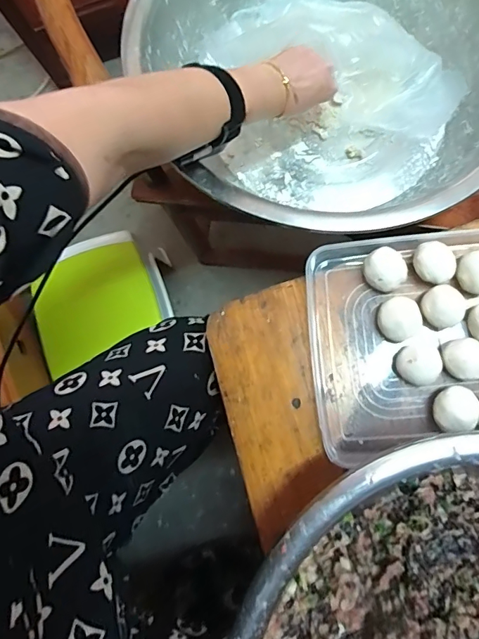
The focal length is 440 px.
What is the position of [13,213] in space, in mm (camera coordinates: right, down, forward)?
(-118, -60, 249)

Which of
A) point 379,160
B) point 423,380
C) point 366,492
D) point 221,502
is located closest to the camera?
point 366,492

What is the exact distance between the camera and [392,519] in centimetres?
40.6

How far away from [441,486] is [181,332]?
12.65 inches

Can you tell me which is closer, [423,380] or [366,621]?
[366,621]

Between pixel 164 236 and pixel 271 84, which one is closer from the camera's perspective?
pixel 271 84

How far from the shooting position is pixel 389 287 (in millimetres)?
434

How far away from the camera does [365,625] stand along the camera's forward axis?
0.36 meters

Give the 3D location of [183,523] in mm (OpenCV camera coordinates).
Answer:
(-96, 379, 953)

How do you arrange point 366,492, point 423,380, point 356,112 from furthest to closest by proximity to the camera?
point 356,112
point 423,380
point 366,492

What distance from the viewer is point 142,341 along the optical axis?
555mm

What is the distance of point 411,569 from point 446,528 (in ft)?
0.17

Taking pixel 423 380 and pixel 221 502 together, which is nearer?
pixel 423 380

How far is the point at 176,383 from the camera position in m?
0.53

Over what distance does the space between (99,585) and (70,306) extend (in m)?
0.53

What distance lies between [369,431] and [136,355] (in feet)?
0.89

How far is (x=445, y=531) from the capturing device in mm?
389

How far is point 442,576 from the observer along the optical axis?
0.36 metres

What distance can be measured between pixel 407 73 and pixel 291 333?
362 millimetres

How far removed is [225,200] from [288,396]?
21.6cm

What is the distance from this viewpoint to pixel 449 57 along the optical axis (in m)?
0.57

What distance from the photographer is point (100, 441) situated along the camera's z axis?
0.51 meters

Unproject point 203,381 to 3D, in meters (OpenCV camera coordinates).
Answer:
(-0.036, 0.064, 0.535)
